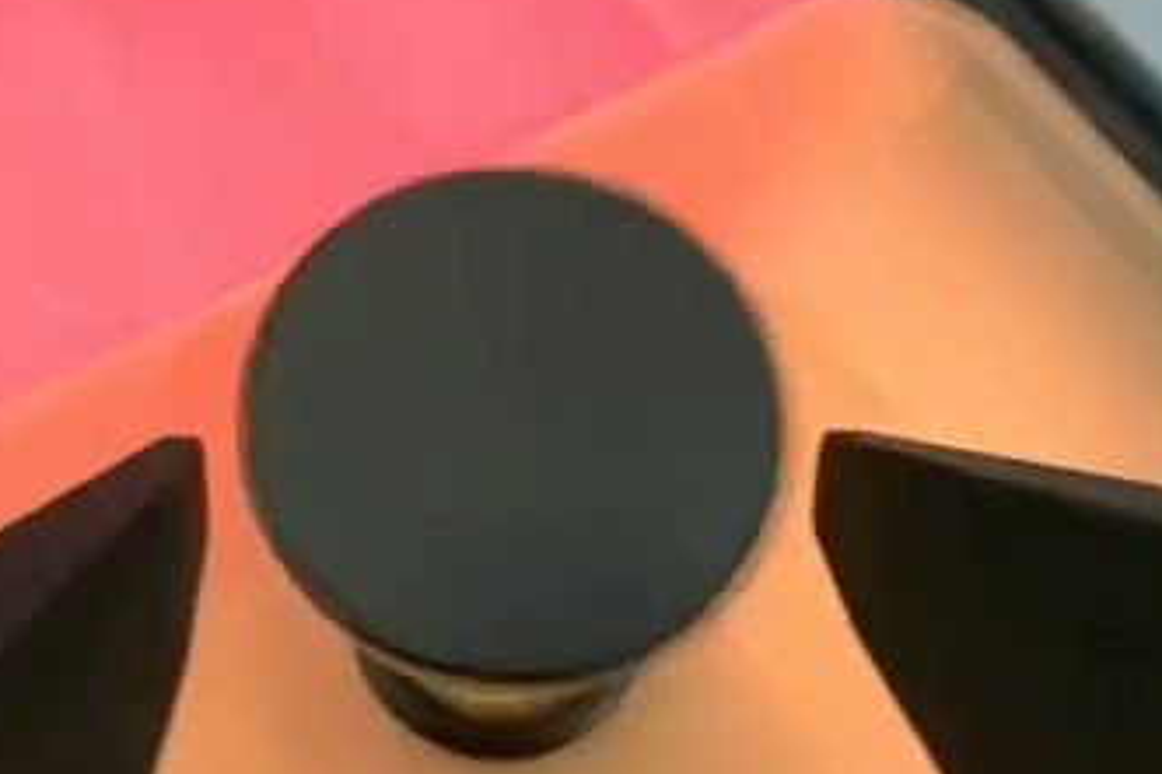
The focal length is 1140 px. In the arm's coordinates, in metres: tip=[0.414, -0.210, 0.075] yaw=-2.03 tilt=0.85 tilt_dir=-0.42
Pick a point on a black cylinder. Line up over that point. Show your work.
Black cylinder: pixel (509, 439)
Where the gripper would land: (527, 489)
Offset right in the image ≈ -0.002 m
Offset up in the image ≈ -0.001 m
Image right, in the arm's axes = (cos(yaw), sin(yaw)) = (cos(-2.03), sin(-2.03)) = (-0.443, -0.896)
Image up, in the arm's axes = (-sin(yaw), cos(yaw)) = (0.896, -0.443)
Move = offset right * image right + offset up * image up = -0.002 * (-0.443, -0.896) + (-0.001) * (0.896, -0.443) = (0.000, 0.002) m
New position = tip + move = (0.414, -0.210) + (0.000, 0.002) = (0.414, -0.208) m
Distance to move = sqrt(0.000^2 + 0.002^2) = 0.002 m
Already lined up (within 0.02 m)? 0.002 < 0.02, so yes
